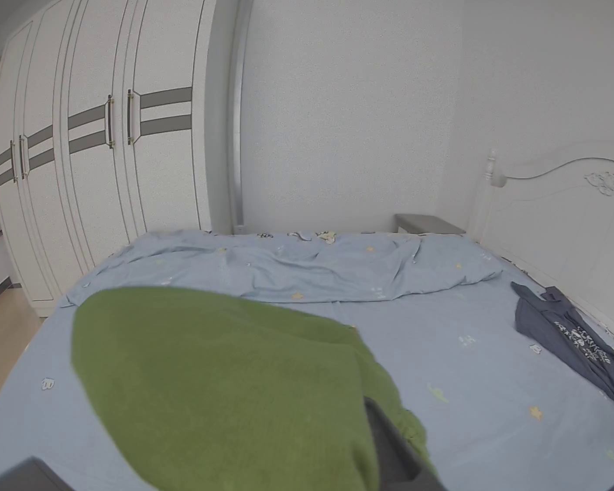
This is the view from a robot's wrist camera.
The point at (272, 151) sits 1.46 meters from the camera.
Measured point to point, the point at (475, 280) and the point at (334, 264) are 0.55 meters apart.
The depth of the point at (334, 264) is 0.70 meters.
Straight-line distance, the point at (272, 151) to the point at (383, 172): 0.79 meters.
